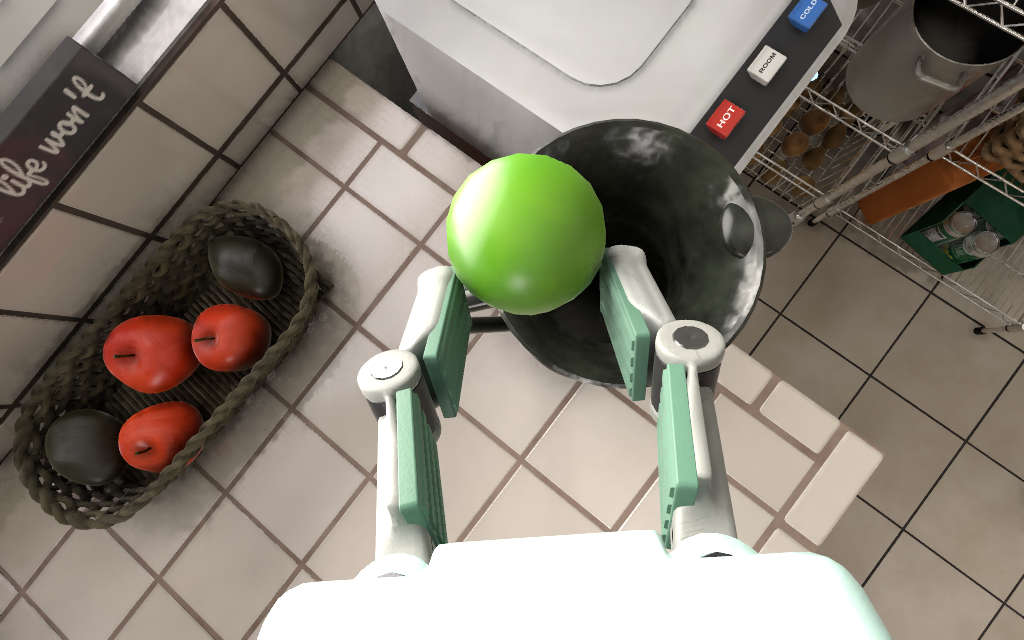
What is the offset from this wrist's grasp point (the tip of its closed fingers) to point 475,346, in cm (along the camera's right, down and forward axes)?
(-4.5, 3.0, 31.8)

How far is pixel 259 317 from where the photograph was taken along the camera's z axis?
0.44 meters

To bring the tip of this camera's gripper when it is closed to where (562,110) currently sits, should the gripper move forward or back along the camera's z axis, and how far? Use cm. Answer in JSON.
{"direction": "forward", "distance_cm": 21.1}

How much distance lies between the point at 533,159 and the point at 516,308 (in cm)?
4.1

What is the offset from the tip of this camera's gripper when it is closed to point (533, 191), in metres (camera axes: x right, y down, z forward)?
(-0.001, -0.030, -0.025)

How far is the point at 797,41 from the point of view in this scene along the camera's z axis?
1.160 feet

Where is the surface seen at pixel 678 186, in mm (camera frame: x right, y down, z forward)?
(77, -62, 201)

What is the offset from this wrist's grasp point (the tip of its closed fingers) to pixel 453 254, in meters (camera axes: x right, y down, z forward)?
(-0.024, -0.016, -0.010)

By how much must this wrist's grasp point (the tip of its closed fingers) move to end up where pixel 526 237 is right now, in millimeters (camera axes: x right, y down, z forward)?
(-3, -18, -25)

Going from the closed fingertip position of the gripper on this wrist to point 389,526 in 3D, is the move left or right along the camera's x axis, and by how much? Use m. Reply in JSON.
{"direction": "left", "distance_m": 0.029}

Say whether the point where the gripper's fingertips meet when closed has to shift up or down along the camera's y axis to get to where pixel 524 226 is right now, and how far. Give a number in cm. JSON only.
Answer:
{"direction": "up", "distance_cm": 2.1}

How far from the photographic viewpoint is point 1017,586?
117.4 cm

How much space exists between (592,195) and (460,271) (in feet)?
0.14

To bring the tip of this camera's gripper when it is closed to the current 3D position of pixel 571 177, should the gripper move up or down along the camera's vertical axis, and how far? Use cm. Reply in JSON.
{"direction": "up", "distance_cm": 3.6}

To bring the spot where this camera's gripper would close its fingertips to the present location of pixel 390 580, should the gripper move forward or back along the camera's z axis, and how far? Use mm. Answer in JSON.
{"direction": "back", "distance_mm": 81}

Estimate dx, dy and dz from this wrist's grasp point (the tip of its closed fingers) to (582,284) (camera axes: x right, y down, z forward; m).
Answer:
(0.014, -0.008, -0.010)

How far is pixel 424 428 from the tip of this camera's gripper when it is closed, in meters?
0.05

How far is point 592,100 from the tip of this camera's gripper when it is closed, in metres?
0.28

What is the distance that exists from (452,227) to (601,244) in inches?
1.69

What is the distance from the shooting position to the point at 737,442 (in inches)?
16.60
